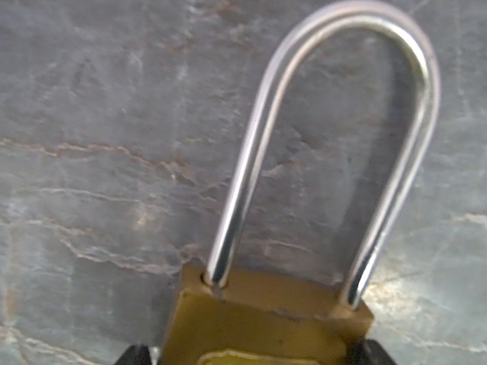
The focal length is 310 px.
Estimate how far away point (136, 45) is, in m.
0.080
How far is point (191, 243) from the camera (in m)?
0.094
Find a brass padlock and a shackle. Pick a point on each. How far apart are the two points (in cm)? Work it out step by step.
Brass padlock: at (263, 333), depth ~ 8.4 cm
Shackle: at (377, 16), depth ~ 7.4 cm
Offset across the image ~ 8.0 cm
Depth offset = 8.4 - 7.4 = 1.0 cm
Total distance = sqrt(offset across the image**2 + depth offset**2) = sqrt(8.0**2 + 1.0**2) = 8.1 cm
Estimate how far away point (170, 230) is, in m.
0.093
